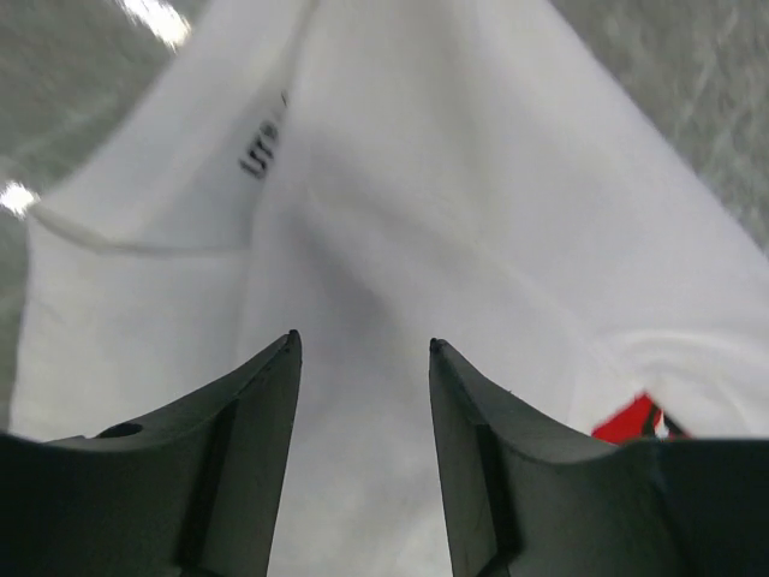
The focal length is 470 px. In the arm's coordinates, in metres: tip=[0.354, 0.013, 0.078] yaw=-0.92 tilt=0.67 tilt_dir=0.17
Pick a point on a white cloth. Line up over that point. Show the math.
White cloth: at (469, 191)
Spot straight below the gripper: (318, 288)
Gap right in the picture: about 0.070 m
Gap up in the picture: about 0.041 m
Picture right, in the arm's axes = (cos(yaw), sin(yaw)) = (cos(-0.92), sin(-0.92)) = (0.606, -0.796)
Picture up, in the arm's axes = (-sin(yaw), cos(yaw)) = (0.796, 0.606)
Move = gap right * picture right + gap up * picture up = 0.070 * (0.606, -0.796) + 0.041 * (0.796, 0.606) = (0.075, -0.031) m
Goal = tip + move = (0.354, 0.013) + (0.075, -0.031) = (0.429, -0.018) m
Length of the move = sqrt(0.075^2 + (-0.031)^2) = 0.081 m
Lined up already (within 0.02 m)? 0.081 >= 0.02, so no
